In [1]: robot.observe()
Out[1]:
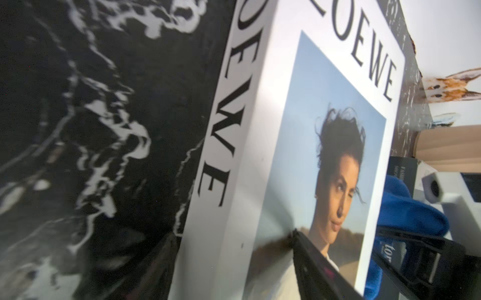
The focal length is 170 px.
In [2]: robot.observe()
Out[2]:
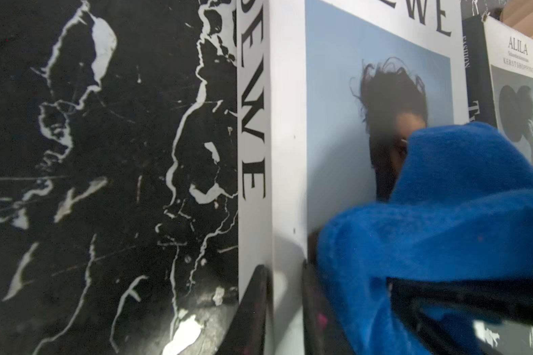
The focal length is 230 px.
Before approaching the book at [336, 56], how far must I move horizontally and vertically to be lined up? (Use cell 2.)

About 2.6 cm right and 7.5 cm up.

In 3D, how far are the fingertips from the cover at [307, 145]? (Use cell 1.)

It's 6.5 cm.

